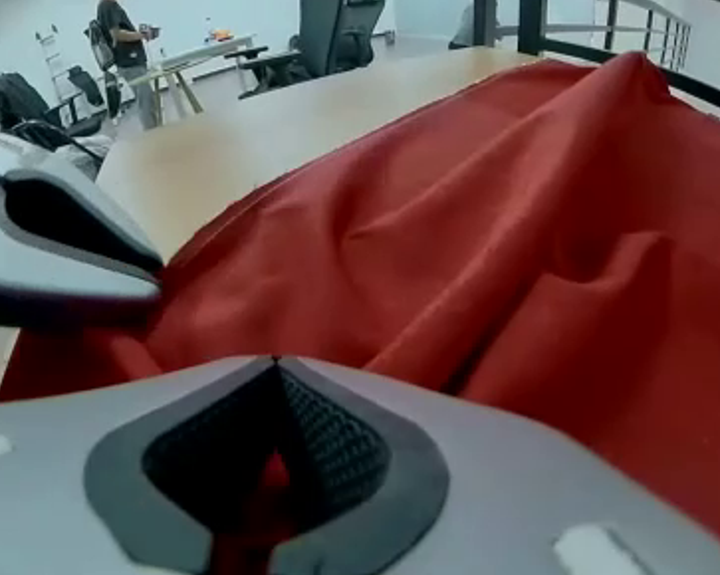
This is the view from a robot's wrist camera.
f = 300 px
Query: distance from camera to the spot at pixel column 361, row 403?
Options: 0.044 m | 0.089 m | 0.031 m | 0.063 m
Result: 0.089 m
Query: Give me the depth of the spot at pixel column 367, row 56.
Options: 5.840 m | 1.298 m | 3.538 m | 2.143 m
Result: 2.143 m
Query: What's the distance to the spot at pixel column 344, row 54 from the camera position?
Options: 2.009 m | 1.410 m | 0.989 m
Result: 2.009 m
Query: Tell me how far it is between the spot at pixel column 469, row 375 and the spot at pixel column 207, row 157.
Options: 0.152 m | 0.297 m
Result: 0.297 m
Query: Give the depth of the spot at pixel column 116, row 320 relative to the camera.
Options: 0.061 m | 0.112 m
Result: 0.112 m
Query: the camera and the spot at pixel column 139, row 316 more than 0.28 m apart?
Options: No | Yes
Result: No
